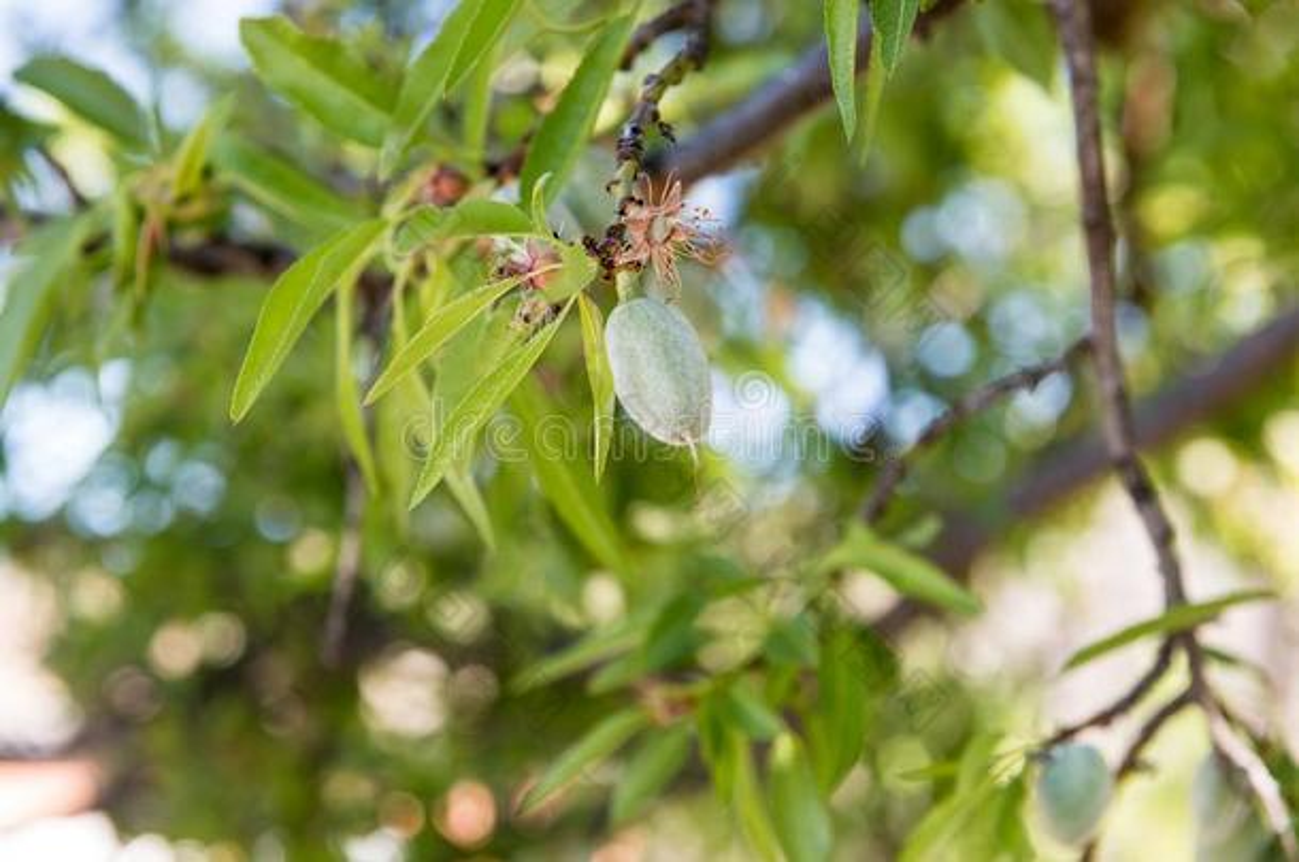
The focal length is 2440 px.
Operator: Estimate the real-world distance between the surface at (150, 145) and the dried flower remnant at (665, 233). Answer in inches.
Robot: Approx. 9.2 inches.
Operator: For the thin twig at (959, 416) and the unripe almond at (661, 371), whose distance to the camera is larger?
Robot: The thin twig.
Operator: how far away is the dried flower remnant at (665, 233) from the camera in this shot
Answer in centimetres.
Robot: Approx. 44.9 centimetres.
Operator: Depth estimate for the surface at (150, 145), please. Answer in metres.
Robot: Approx. 0.637 metres.
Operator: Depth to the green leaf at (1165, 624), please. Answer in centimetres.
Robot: Approx. 52.8 centimetres.
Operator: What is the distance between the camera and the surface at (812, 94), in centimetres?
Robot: Approx. 64.2 centimetres.
